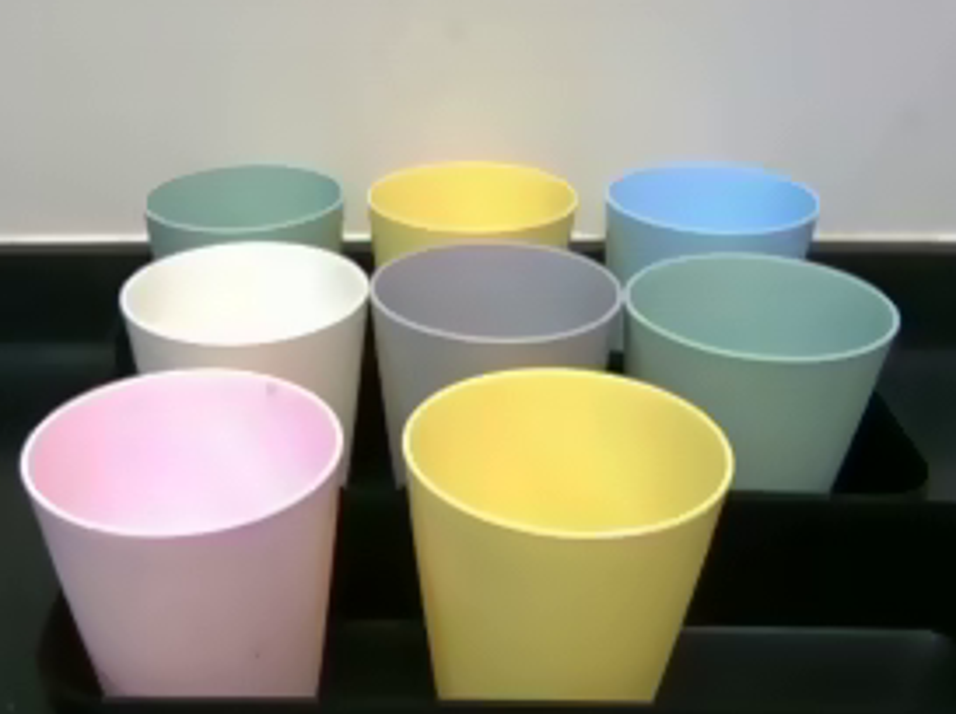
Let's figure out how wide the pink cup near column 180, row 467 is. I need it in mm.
approximately 65 mm
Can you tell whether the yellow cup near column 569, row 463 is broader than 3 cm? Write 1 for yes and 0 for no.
1
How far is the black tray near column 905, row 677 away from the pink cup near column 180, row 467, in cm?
approximately 21.6 cm
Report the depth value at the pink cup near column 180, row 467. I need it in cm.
approximately 30.3 cm
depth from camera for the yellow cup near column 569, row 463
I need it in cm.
approximately 30.2 cm
